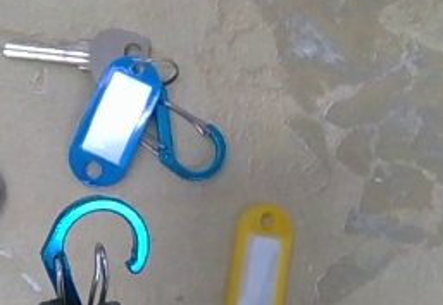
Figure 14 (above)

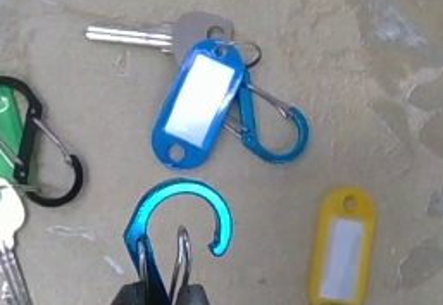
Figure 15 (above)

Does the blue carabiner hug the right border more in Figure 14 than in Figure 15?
No
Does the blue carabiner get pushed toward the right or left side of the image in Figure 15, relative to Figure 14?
Right
